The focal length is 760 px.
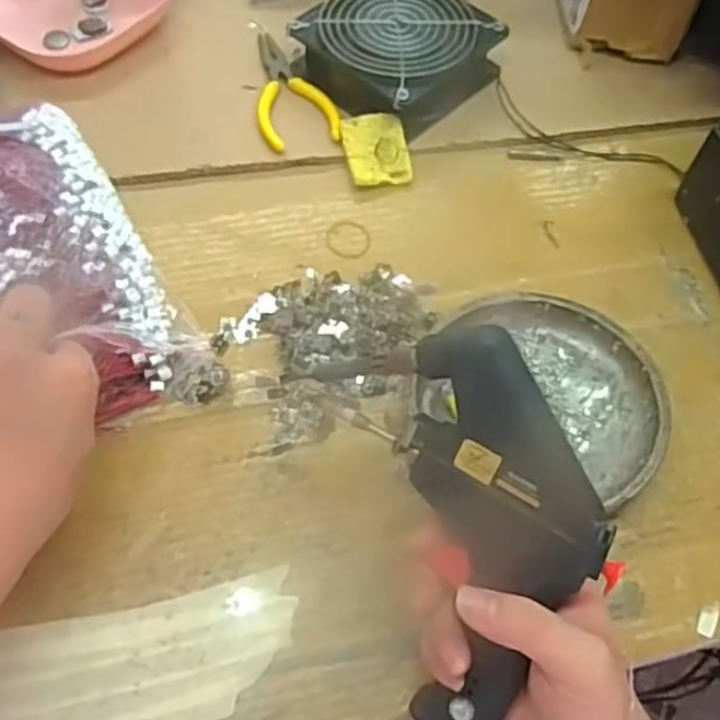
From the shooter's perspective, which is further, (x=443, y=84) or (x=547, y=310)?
(x=443, y=84)

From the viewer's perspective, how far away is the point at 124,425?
438 millimetres

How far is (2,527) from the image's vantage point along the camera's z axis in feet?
1.05

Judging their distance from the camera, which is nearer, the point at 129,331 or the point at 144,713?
the point at 144,713

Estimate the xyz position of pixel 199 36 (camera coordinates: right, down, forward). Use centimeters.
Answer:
(-12.4, -25.1, 58.9)

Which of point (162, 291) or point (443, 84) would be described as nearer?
point (162, 291)

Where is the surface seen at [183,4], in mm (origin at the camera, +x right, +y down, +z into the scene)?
(-140, -283, 603)

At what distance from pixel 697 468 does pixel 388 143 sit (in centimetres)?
29.1

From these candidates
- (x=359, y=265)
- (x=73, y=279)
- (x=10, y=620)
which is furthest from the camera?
(x=359, y=265)

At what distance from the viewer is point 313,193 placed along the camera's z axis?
1.733 feet

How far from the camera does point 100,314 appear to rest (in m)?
0.43

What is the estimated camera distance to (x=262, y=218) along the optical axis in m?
0.52

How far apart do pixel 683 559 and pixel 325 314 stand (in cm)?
24.6

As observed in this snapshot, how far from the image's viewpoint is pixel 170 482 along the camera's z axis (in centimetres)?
42.5

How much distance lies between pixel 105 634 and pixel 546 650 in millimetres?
219

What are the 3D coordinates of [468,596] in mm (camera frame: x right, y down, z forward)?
(44, 95, 309)

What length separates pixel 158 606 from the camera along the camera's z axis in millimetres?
393

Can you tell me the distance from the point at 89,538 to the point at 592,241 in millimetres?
367

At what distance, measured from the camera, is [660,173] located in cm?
54.2

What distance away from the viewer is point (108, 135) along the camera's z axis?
532 mm

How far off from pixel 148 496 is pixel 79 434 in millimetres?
85

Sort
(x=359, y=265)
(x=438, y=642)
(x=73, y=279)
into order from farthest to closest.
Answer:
(x=359, y=265) > (x=73, y=279) > (x=438, y=642)

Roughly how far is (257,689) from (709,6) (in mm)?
551
